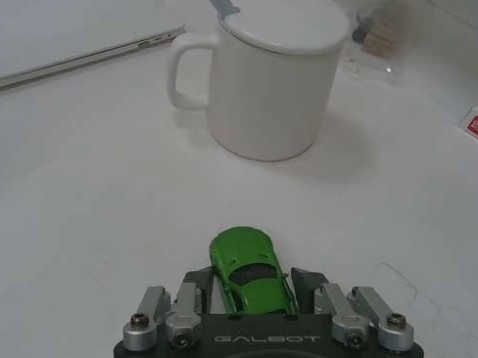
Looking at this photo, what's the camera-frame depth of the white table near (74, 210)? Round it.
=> Close to 25 centimeters.
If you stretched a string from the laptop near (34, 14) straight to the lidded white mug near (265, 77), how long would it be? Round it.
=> The distance is about 26 centimeters.
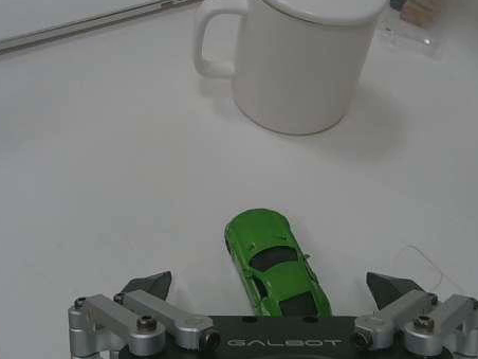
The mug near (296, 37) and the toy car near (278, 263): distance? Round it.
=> Around 13 centimeters, point to point.
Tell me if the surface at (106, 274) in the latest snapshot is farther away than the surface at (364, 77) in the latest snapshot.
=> Nope
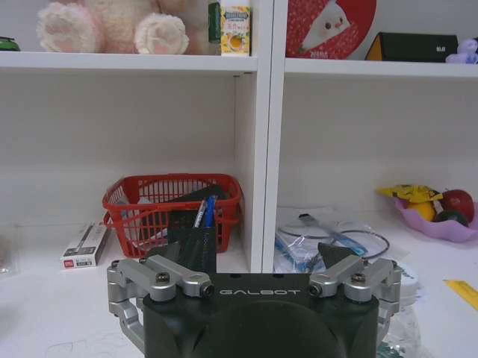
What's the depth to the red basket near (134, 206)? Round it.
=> It's 49 centimeters away.
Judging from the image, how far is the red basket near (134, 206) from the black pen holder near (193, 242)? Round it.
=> It's about 13 centimeters.
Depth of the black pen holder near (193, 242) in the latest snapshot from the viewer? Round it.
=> 43 centimeters or so.
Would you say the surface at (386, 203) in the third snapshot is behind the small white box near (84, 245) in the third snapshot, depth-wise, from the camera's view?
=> Yep
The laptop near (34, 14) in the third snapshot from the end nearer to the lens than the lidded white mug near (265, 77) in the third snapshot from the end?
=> Nope
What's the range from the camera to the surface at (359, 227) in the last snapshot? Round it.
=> It's 61 centimeters away.
